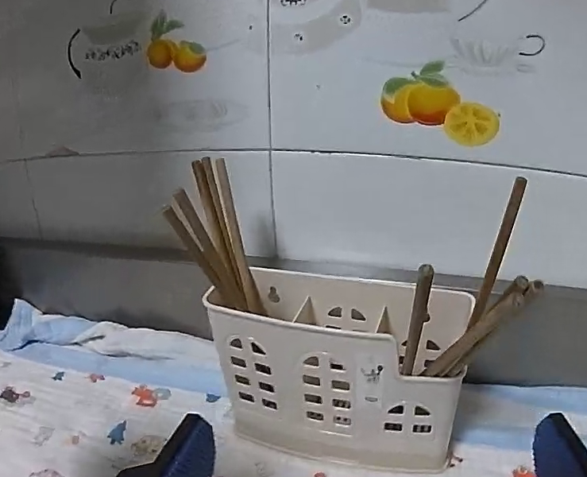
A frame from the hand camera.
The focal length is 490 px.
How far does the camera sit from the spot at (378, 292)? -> around 37.1cm
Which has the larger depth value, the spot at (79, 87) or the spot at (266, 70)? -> the spot at (79, 87)
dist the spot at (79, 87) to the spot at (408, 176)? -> around 35.8cm
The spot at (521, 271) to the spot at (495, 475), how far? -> around 18.7cm
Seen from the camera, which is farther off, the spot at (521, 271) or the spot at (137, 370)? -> the spot at (137, 370)
